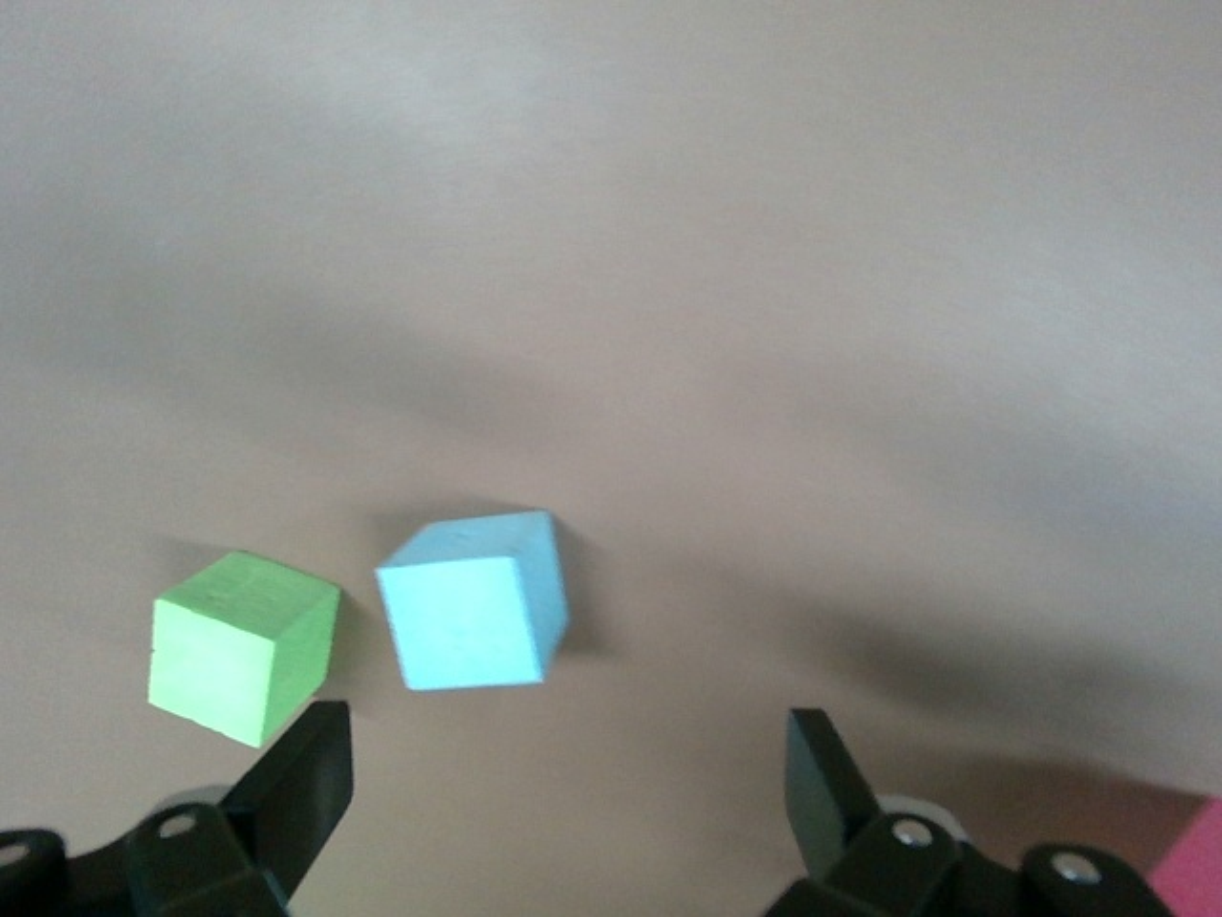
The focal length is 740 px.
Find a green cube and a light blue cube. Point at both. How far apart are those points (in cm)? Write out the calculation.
Green cube: pixel (239, 646), depth ≈ 33.3 cm
Light blue cube: pixel (468, 621), depth ≈ 31.3 cm
Gap across the image ≈ 10.9 cm
Depth gap = 33.3 − 31.3 = 2.0 cm
Distance = √(gap across the image² + depth gap²) = √(10.9² + 2.0²) = 11.1 cm
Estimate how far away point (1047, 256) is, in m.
0.30
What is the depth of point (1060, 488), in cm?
32.3
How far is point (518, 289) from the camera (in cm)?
33.0
